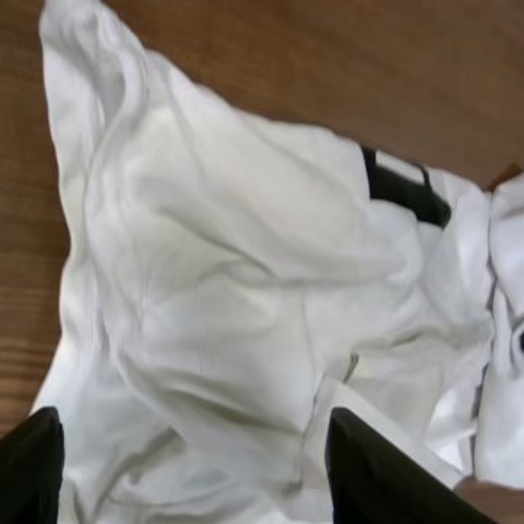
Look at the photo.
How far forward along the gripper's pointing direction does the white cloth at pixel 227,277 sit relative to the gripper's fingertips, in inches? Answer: 4.7 inches
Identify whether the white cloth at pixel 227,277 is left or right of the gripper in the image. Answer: right
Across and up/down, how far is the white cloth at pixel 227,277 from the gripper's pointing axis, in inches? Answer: right: 0.5 inches, then down: 1.1 inches
